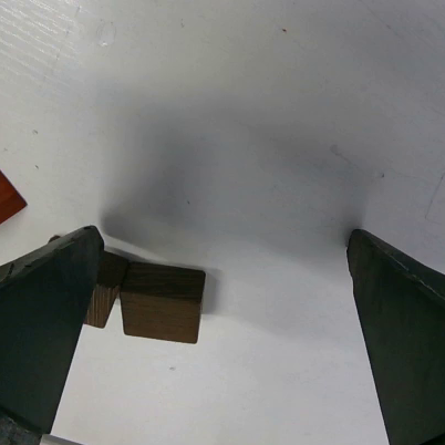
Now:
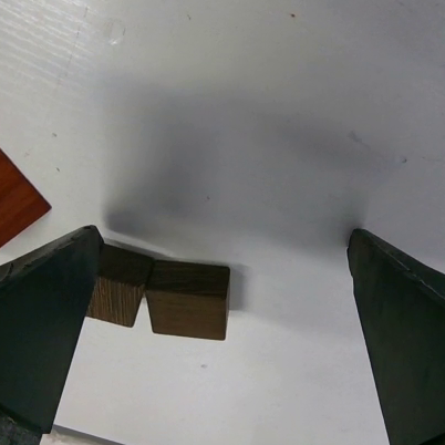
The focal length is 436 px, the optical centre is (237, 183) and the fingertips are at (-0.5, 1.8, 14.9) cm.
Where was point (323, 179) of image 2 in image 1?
[304, 190]
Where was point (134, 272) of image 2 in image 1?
[109, 273]
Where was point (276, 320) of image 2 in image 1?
[247, 324]
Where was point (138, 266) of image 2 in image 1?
[114, 267]
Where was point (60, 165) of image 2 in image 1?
[39, 163]
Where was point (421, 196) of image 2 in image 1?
[395, 210]
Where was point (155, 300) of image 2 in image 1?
[129, 302]
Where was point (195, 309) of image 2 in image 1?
[169, 312]
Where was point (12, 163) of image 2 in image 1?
out of view
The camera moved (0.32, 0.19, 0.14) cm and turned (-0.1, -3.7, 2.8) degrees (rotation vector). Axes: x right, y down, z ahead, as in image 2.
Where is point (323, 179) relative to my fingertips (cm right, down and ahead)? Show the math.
Match in image 1: (304, 190)
Lens distortion: small
Without the rotation = (304, 190) rotated by (0.1, 3.7, -2.8) degrees = (333, 185)
Shift in x = 333 - 323 = 10 px
Pixels from centre = 333 - 237 = 96 px
Depth = (focal length * move right - pixels from centre * move ahead) / shift = (436 * 0.32 - 96 * 0.14) / 10 = (139.52 - 13.44) / 10 = 126.08 / 10 = 12.6 cm
Right of the camera = (x - centre x) * depth / focal length = (323 - 237) * 12.6 / 436 = 2.5 cm
Down from the camera = (y - centre y) * depth / focal length = (179 - 183) * 12.6 / 436 = -0.1 cm
Offset = (right, down, depth) - fingertips = (2.5, -0.1, 12.6) - (-0.5, 1.8, 14.9) = (3.0, -1.9, -2.3) cm
Between the fingers? no
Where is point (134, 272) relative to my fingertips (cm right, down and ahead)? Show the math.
Match in image 1: (109, 273)
Lens distortion: small
Without the rotation = (109, 273) rotated by (0.1, 3.7, -2.8) degrees = (144, 276)
Shift in x = 144 - 134 = 10 px
Pixels from centre = 144 - 237 = -93 px
Depth = (focal length * move right - pixels from centre * move ahead) / shift = (436 * 0.32 - (-93) * 0.14) / 10 = (139.52 - (-13.02)) / 10 = 152.54 / 10 = 15.3 cm
Right of the camera = (x - centre x) * depth / focal length = (134 - 237) * 15.3 / 436 = -3.6 cm
Down from the camera = (y - centre y) * depth / focal length = (272 - 183) * 15.3 / 436 = 3.1 cm
Offset = (right, down, depth) - fingertips = (-3.6, 3.1, 15.3) - (-0.5, 1.8, 14.9) = (-3.1, 1.3, 0.4) cm
Between the fingers? maybe
